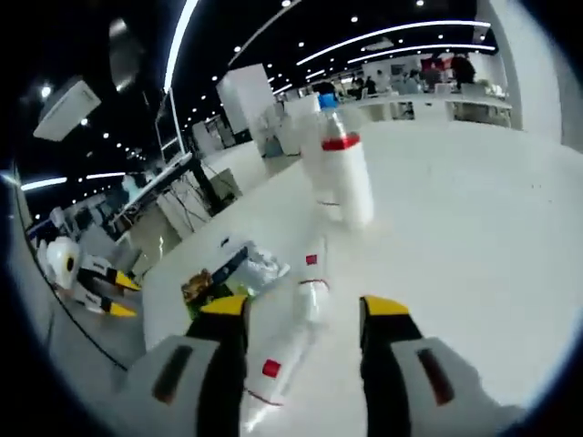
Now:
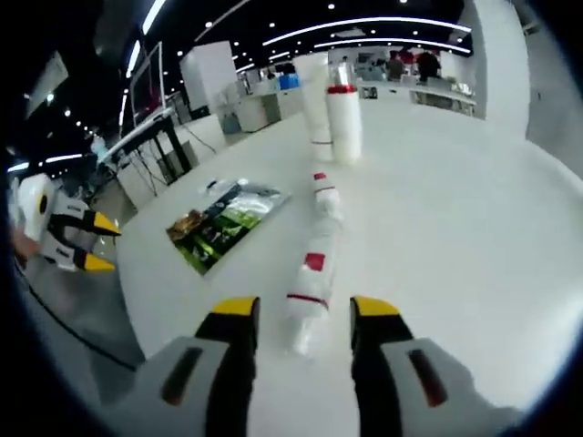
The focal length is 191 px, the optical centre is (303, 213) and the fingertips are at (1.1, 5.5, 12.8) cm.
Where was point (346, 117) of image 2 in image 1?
[351, 176]
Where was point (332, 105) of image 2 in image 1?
[333, 163]
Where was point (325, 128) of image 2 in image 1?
[329, 190]
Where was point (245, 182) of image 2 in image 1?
[251, 247]
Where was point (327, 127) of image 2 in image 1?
[330, 188]
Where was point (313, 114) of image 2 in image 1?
[314, 174]
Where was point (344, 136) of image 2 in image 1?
[351, 196]
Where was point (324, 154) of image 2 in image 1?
[334, 213]
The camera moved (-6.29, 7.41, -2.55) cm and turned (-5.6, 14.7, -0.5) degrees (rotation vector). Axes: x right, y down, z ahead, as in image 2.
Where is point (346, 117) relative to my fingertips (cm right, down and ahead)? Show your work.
Same point in image 1: (351, 176)
Lens distortion: too large to triangulate
Depth by eye: about 24.0 cm
Right of the camera: about 6.1 cm
Down from the camera: about -13.4 cm
Offset = (right, down, depth) - fingertips = (6.1, -13.4, 24.0) - (1.1, 5.5, 12.8) = (5.0, -18.9, 11.2) cm
If I closed now, would that point be between the fingertips? no
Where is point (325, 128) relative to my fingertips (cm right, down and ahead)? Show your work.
Same point in image 1: (329, 190)
Lens distortion: small
Corrected for the turn = (329, 190) rotated by (5.6, -14.7, 0.5) degrees = (280, 171)
Parallax in x = 280 - 325 = -45 px
Pixels from centre = 280 - 303 = -23 px
Depth = (focal length * move right - pixels from centre * move ahead) / parallax = (191 * (-6.29) - (-23) * (-2.55)) / (-45) = (-1201.39 - 58.65) / (-45) = -1260.04 / (-45) = 28.0 cm
Right of the camera: about 3.6 cm
Down from the camera: about -13.4 cm
Offset = (right, down, depth) - fingertips = (3.6, -13.4, 28.0) - (1.1, 5.5, 12.8) = (2.5, -18.9, 15.2) cm
If I closed now, would that point be between the fingertips? no
